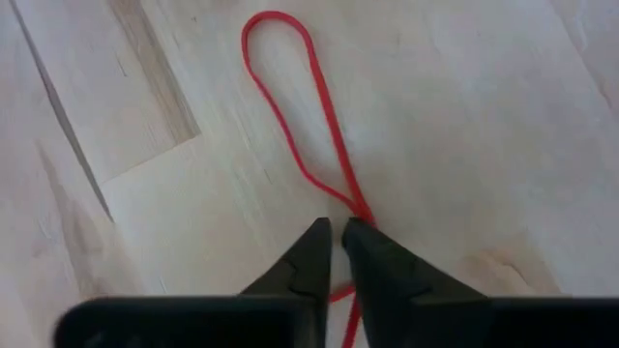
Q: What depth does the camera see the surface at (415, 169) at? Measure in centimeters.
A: around 10 centimeters
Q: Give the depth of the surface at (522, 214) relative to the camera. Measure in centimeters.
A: around 10 centimeters
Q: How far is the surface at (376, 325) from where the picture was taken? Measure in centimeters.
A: around 7 centimeters
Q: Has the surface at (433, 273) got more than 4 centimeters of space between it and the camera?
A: yes
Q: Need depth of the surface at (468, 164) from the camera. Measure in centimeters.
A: around 10 centimeters
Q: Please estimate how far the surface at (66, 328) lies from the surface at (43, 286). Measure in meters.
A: around 0.10 meters
